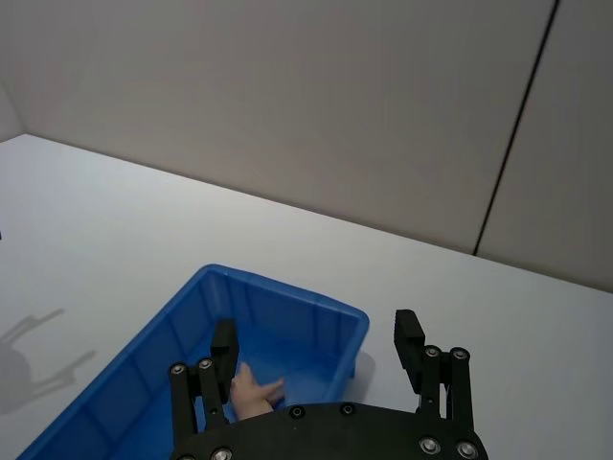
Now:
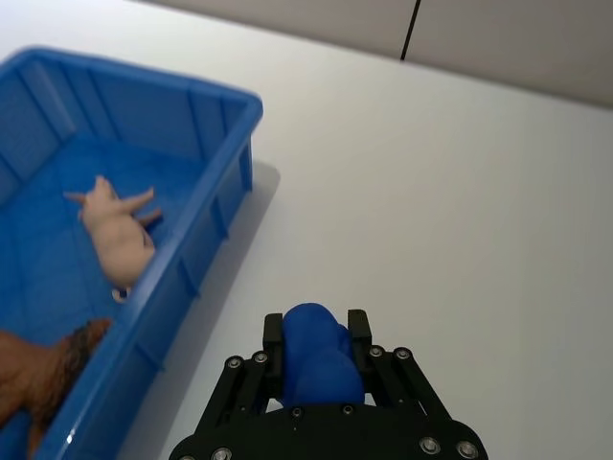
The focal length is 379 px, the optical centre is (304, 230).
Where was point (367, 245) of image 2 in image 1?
hidden
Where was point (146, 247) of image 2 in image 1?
hidden
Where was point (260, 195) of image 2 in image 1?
[360, 380]
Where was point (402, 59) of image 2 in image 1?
[475, 255]
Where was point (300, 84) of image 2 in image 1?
[389, 277]
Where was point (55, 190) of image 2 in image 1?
hidden
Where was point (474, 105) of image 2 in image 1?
[544, 302]
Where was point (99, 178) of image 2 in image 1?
[243, 364]
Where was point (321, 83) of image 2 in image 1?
[407, 276]
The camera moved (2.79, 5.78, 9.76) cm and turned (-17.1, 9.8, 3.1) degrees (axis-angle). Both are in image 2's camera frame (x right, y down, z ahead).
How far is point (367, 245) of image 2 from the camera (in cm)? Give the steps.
Same point in image 1: hidden, so can't triangulate
Depth by eye ≈ 26.9 cm
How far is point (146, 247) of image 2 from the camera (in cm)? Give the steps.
Same point in image 1: hidden, so can't triangulate
Depth by eye ≈ 22.4 cm
